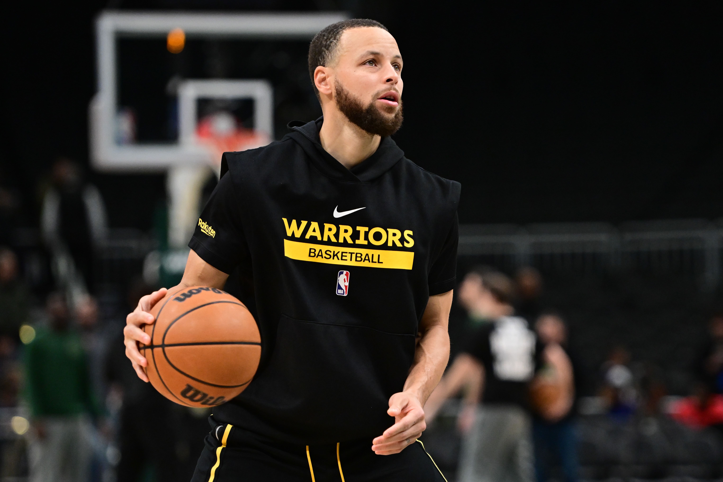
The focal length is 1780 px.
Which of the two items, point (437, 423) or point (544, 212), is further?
point (544, 212)

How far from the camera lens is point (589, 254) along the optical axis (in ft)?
104

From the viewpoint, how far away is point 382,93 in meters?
5.83

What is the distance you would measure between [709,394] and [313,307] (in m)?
14.9

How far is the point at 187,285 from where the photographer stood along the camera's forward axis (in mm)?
5809

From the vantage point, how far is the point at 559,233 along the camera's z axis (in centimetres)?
3387

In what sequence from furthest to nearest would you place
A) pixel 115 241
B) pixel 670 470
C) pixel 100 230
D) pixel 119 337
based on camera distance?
pixel 115 241
pixel 100 230
pixel 670 470
pixel 119 337

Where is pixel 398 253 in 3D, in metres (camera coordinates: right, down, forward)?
(0.12, 0.04, 5.77)

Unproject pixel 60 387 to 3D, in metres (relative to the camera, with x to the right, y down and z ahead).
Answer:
(-2.75, 1.34, 16.28)

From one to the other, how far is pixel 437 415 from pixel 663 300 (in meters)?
9.47

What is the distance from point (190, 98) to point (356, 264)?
14437mm

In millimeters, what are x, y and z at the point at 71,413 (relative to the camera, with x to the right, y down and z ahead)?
(-2668, 1588, 16391)

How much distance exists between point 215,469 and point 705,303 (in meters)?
24.2

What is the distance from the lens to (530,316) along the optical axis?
57.9 feet

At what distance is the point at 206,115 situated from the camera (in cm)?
2106

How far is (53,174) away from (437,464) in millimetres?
7776

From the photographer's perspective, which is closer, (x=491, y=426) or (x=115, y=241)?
(x=491, y=426)

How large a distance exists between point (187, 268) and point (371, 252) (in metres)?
0.62

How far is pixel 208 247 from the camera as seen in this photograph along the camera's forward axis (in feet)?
18.9

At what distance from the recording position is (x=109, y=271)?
31.3 metres

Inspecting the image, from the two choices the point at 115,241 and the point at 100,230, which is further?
the point at 115,241

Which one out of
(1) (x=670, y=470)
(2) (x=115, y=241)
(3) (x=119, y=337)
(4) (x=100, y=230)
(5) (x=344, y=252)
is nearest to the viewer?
(5) (x=344, y=252)

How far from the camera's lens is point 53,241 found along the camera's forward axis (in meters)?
24.1
